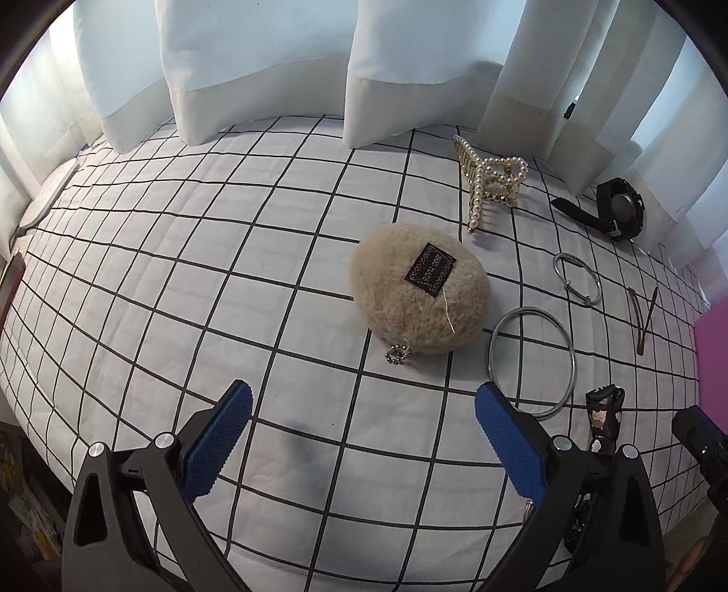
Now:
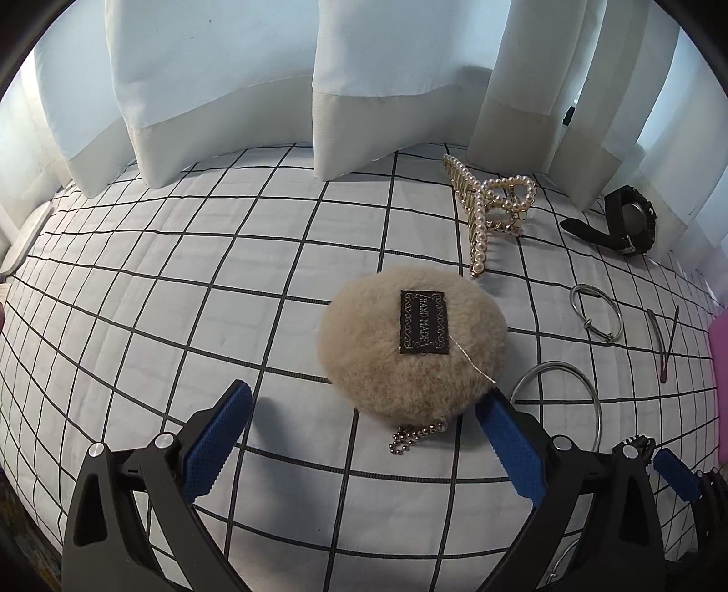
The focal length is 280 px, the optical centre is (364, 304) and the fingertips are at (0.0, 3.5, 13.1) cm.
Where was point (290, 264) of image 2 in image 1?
[322, 211]
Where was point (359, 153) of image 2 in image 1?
[382, 128]
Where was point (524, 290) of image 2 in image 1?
[512, 249]
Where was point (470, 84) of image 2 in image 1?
[483, 76]
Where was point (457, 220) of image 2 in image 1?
[461, 189]
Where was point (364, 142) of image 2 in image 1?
[387, 119]
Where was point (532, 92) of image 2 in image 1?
[535, 89]
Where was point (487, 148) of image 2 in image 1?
[492, 133]
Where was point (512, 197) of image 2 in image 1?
[508, 174]
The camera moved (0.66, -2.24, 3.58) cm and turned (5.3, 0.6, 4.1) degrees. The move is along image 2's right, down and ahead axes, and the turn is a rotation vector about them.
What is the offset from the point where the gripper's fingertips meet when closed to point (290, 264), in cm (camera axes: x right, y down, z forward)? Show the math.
Match in image 1: (322, 211)
Lens distortion: small
With the camera's turn undone = (322, 211) rotated by (-5.3, -0.6, -4.1) degrees = (315, 242)
Parallax in x = 315 - 290 = 25 px
Pixels from centre = 315 - 364 = -49 px
Depth = (focal length * move right - pixels from centre * move ahead) / parallax = (280 * 0.66 - (-49) * 3.58) / 25 = (184.8 - (-175.42)) / 25 = 360.22 / 25 = 14.4 cm
Right of the camera = (x - centre x) * depth / focal length = (290 - 364) * 14.4 / 280 = -3.8 cm
Down from the camera = (y - centre y) * depth / focal length = (264 - 304) * 14.4 / 280 = -2.1 cm
Offset = (right, down, depth) - fingertips = (-3.8, -2.1, 14.4) - (0.0, 3.5, 13.1) = (-3.8, -5.6, 1.3) cm
Would closing now pinch that exact spot? no
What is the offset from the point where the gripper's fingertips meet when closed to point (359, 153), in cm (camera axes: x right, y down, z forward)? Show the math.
Match in image 1: (382, 128)
Lens distortion: too large to triangulate
Depth by eye ≈ 18.2 cm
Right of the camera ≈ -0.4 cm
Down from the camera ≈ -11.0 cm
Offset = (right, down, depth) - fingertips = (-0.4, -11.0, 18.2) - (0.0, 3.5, 13.1) = (-0.4, -14.5, 5.1) cm
Would closing now pinch that exact spot? no
